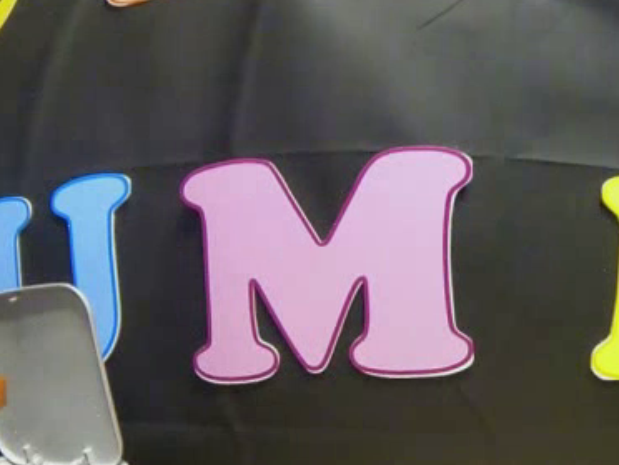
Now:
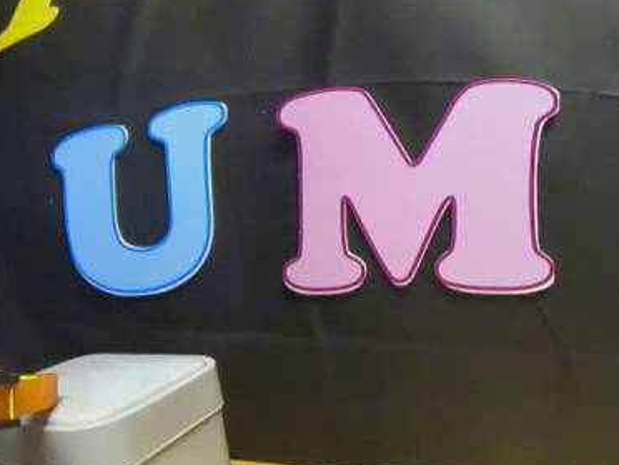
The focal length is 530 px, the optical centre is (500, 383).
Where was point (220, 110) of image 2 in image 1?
[123, 184]
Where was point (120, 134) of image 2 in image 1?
[24, 207]
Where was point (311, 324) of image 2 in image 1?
[226, 414]
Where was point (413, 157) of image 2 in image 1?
[322, 235]
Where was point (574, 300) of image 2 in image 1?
[495, 378]
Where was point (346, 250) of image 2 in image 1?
[257, 337]
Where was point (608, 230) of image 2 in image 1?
[526, 303]
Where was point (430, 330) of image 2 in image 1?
[348, 416]
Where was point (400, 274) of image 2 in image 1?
[314, 360]
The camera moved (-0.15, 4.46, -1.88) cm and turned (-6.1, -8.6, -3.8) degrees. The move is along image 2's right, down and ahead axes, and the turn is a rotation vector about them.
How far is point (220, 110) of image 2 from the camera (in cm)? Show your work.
Match in image 1: (123, 184)
Lens distortion: too large to triangulate
Depth by eye ≈ 55.3 cm
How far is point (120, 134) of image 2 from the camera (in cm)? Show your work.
Match in image 1: (24, 207)
Lens distortion: too large to triangulate
Depth by eye ≈ 55.2 cm
